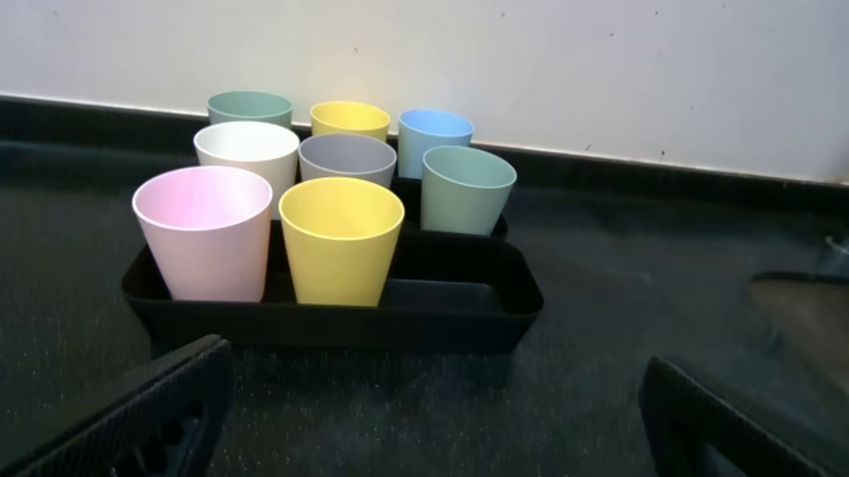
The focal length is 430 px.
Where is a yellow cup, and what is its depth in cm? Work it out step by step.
Position in the image: (340, 211)
Endpoints: (341, 178), (341, 304)
Size in the image = 304 − 178 = 126 px
True size ≈ 8.6 cm
Distance from the camera = focal length × true size ÷ size in the image = 430 × 8.6 ÷ 126 = 29.3 cm
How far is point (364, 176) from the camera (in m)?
0.336
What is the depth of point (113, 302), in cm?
29.7
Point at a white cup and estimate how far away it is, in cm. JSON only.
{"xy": [252, 146], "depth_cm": 36.5}
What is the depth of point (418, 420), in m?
0.255
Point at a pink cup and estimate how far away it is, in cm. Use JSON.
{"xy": [202, 206], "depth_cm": 28.6}
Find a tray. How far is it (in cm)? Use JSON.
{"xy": [438, 322], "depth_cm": 27.9}
